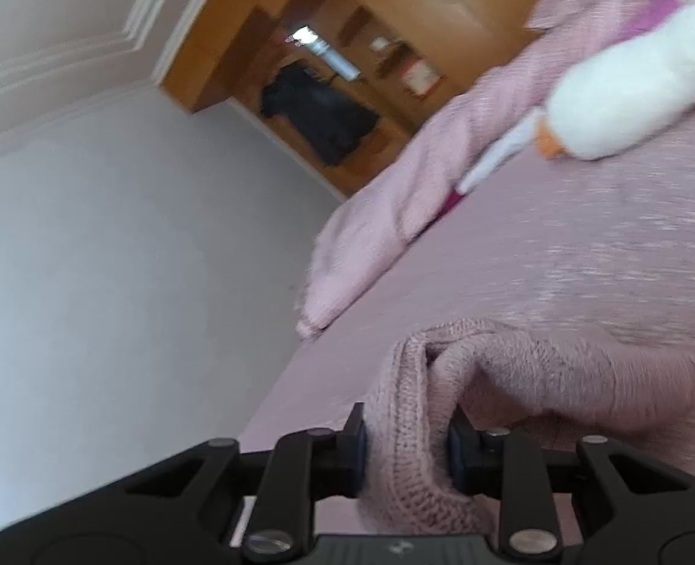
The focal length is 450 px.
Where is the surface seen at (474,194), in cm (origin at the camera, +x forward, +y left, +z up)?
(100.4, -29.1, 20.8)

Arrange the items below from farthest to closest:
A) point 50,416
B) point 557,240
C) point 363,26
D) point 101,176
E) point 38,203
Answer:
point 363,26, point 101,176, point 38,203, point 50,416, point 557,240

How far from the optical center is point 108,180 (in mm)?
2522

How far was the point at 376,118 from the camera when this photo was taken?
10.430ft

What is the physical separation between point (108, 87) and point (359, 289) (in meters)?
2.820

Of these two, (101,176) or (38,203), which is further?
(101,176)

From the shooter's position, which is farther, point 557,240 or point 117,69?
point 117,69

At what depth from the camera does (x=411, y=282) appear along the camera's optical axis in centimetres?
85.4

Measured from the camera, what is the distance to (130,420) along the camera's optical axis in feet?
6.124

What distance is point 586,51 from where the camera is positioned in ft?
2.672

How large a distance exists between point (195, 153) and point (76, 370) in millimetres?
1884

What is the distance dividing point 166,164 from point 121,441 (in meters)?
1.908

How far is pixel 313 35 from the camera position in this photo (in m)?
3.120

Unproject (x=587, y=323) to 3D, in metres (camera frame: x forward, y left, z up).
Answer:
(0.310, -0.184, -0.030)

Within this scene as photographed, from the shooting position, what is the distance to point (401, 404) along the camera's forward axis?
11.3 centimetres

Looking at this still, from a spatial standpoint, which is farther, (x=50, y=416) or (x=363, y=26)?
(x=363, y=26)

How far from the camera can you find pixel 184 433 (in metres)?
1.994

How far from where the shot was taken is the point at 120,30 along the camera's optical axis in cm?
247.1

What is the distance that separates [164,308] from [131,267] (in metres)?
0.310

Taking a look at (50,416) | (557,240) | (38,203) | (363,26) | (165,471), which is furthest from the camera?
(363,26)

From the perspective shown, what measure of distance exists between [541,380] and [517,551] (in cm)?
9.7

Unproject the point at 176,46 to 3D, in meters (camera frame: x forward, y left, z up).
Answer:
(3.015, 1.395, 1.848)

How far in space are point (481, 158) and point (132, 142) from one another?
104.55 inches
